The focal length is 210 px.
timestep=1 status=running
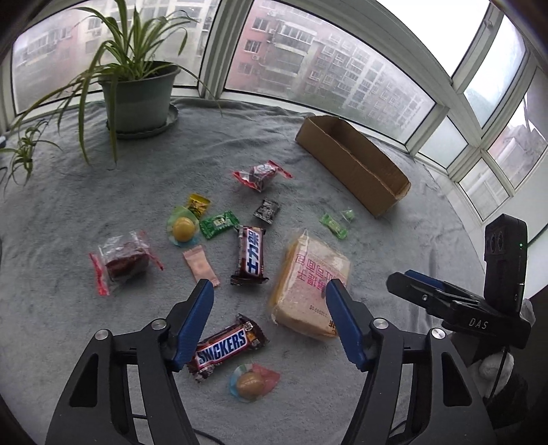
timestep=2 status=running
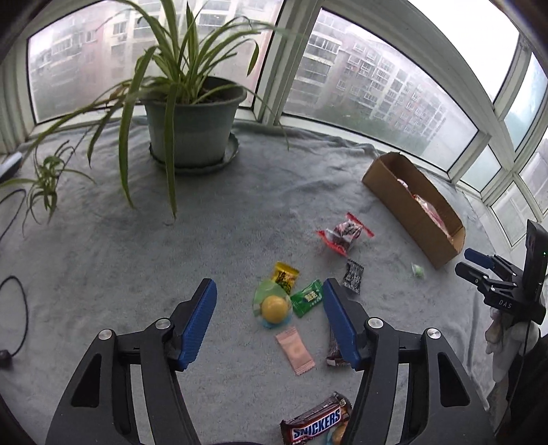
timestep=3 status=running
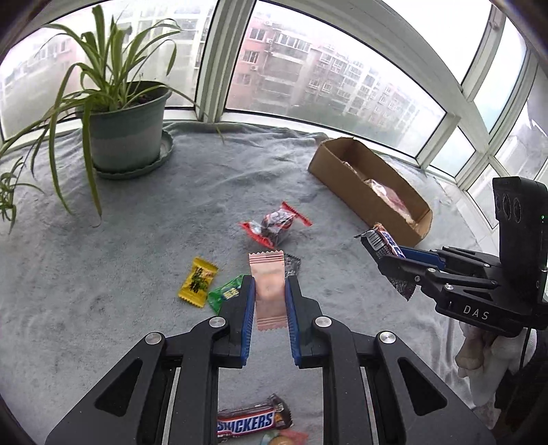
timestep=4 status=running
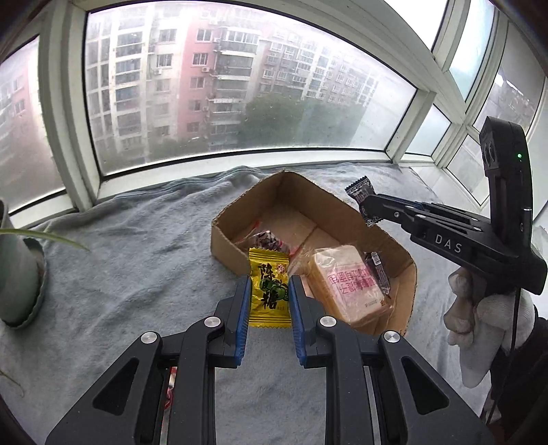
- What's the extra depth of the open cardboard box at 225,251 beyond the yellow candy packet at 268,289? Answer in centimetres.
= 10.9
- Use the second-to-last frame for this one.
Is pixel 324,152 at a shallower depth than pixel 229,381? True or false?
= False.
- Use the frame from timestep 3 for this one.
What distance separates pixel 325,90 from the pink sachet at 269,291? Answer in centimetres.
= 52.3
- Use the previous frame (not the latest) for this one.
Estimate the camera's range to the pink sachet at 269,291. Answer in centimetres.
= 12.3
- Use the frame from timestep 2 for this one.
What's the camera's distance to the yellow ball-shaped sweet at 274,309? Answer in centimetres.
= 18.9
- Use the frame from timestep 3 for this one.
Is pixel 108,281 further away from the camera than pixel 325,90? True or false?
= False.
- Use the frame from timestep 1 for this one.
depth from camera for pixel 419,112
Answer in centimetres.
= 62.5
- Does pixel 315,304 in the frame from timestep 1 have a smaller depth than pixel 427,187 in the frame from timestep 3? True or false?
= True.
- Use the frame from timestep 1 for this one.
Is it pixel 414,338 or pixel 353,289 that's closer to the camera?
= pixel 414,338
